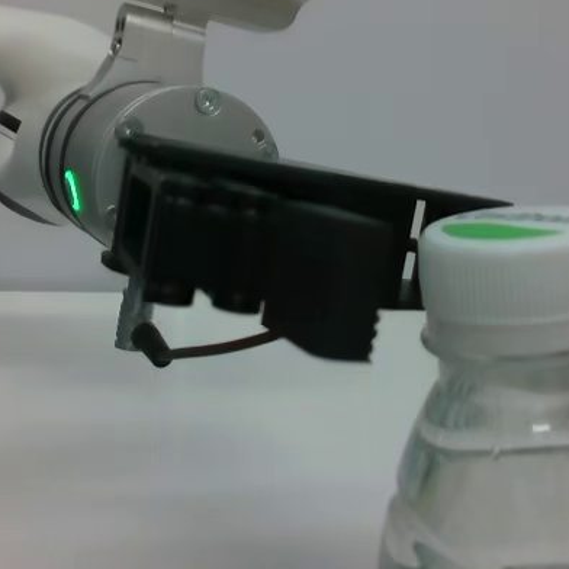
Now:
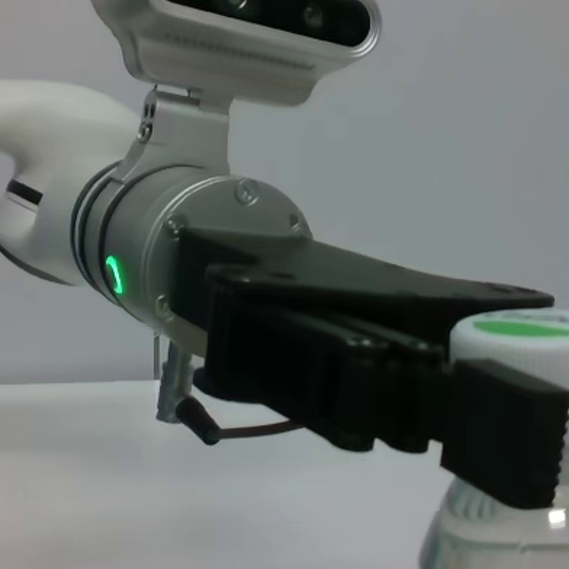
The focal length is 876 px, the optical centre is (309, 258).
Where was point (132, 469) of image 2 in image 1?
[148, 384]
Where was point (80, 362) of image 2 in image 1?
[100, 277]
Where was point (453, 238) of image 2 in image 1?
[484, 164]
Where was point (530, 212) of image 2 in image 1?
[567, 139]
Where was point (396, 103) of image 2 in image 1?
[432, 18]
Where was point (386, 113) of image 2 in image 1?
[421, 29]
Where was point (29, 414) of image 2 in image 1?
[47, 326]
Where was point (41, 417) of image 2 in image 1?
[59, 329]
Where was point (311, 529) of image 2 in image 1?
[324, 450]
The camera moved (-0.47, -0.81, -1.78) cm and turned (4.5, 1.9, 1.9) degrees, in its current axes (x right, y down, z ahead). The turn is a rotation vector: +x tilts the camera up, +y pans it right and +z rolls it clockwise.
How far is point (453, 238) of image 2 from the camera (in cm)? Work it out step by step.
In image 1: (484, 164)
Lens distortion: small
With the camera's turn undone = (484, 164) rotated by (-4.5, -1.9, -1.9) degrees = (451, 228)
Shift in y = 228 - 238 = -10 px
Pixels from centre = 228 - 258 = -30 px
Depth = (focal length * move down - pixels from centre * move ahead) / shift = (876 * (-0.81) - (-30) * (-1.78)) / (-10) = (-709.56 - 53.4) / (-10) = -762.96 / (-10) = 76.3 cm
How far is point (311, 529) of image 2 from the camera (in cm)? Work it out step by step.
In image 1: (324, 450)
Lens distortion: small
With the camera's turn undone = (324, 450) rotated by (-4.5, -1.9, -1.9) degrees = (303, 523)
Shift in x = 303 - 311 = -8 px, too small to triangulate
Estimated depth ~ 53.8 cm
